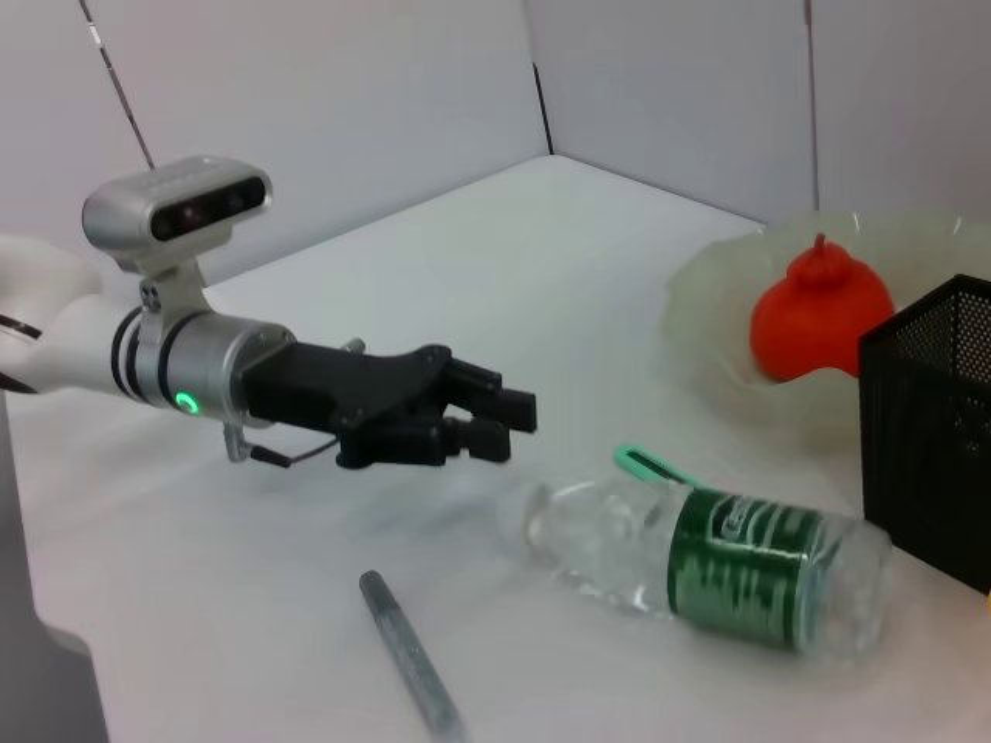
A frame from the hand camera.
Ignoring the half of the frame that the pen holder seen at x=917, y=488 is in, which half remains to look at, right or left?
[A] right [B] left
[B]
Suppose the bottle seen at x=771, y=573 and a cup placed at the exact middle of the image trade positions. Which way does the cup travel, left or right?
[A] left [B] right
[B]
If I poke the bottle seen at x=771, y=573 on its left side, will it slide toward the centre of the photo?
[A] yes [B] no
[B]
